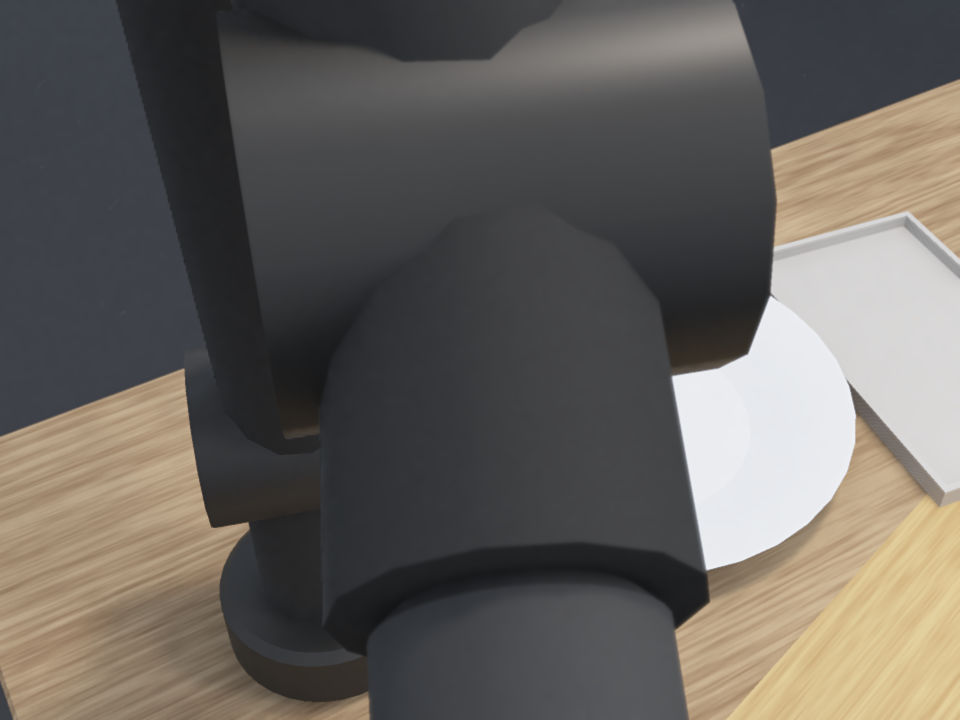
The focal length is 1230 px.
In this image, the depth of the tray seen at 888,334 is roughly sixty-eight centimetres.
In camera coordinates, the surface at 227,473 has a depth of forty-three centimetres.
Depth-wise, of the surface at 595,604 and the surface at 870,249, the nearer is the surface at 595,604.
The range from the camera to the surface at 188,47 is twenty-eight centimetres.
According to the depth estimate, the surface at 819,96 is two hundred three centimetres from the camera.
